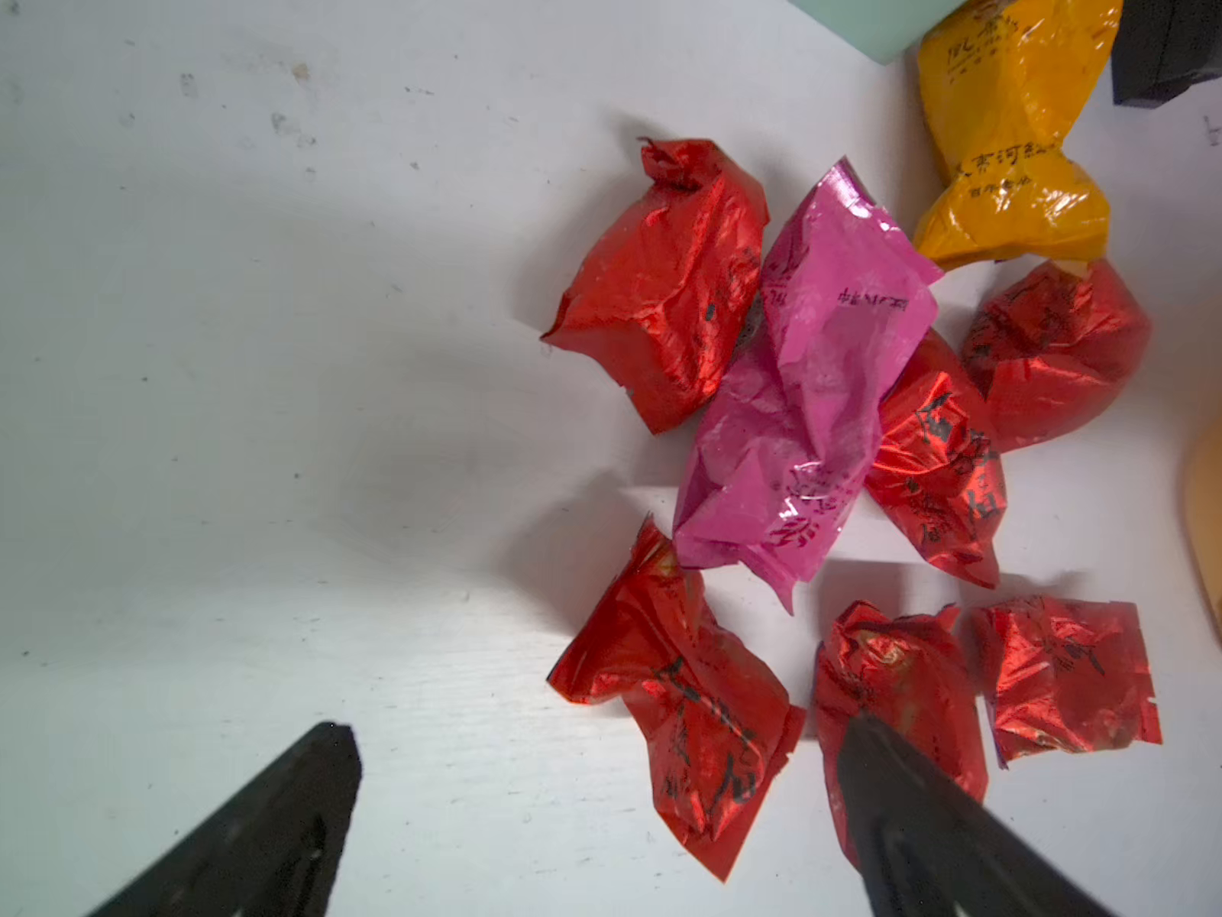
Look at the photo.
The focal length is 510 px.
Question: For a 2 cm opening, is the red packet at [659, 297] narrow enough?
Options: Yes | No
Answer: No

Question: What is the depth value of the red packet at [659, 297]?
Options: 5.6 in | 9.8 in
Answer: 5.6 in

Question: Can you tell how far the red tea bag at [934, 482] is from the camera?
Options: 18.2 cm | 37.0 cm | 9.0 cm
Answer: 18.2 cm

